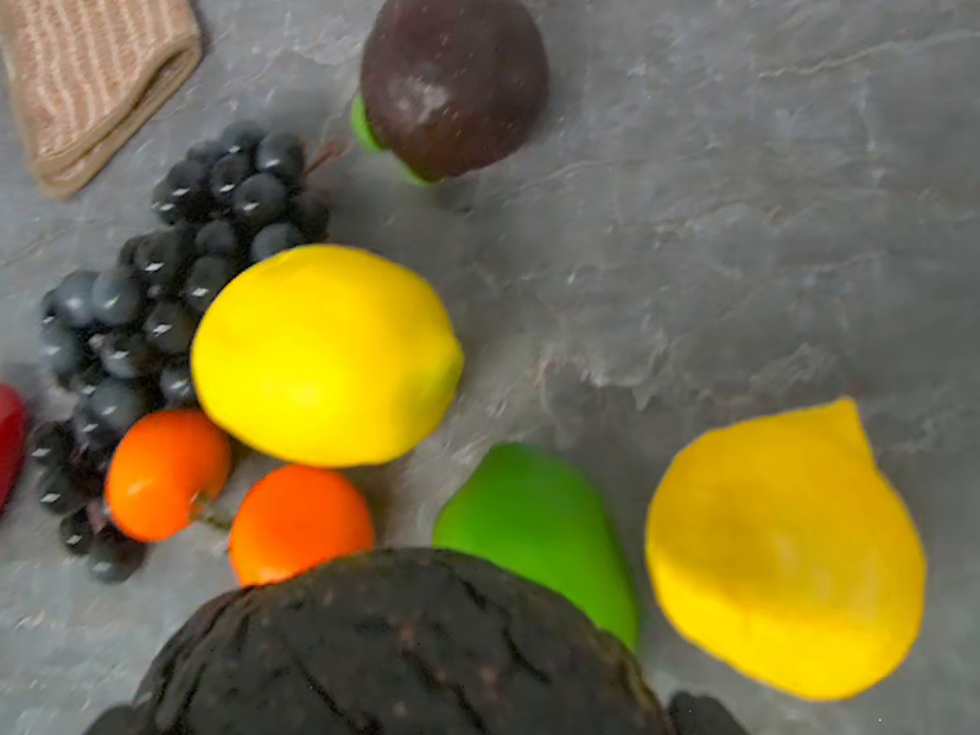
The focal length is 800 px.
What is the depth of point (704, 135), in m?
0.242
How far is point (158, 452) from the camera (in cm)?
26.3
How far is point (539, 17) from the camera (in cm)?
28.6
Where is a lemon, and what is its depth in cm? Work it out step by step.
Pixel: (325, 337)
Endpoints: (209, 310), (448, 405)
Size in the image = √((448 − 209)² + (405 − 310)²) = 257 px
True size ≈ 7.6 cm
Distance = focal length × true size / size in the image = 800 × 7.6 / 257 = 23.7 cm
